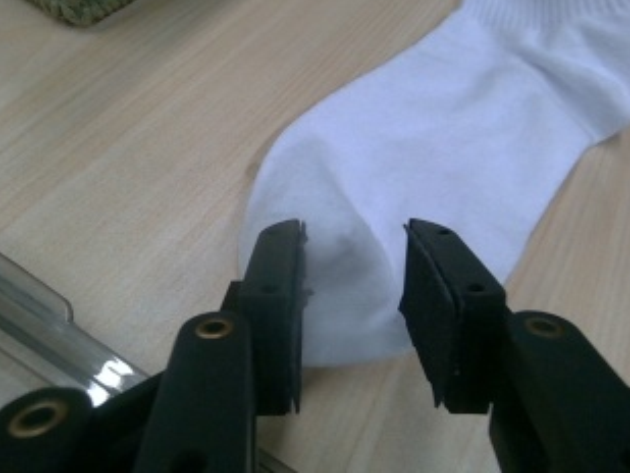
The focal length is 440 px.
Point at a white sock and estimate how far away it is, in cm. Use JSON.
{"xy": [482, 137], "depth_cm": 16.3}
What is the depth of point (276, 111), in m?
0.151
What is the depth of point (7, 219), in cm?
11.3
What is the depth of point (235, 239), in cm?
12.4
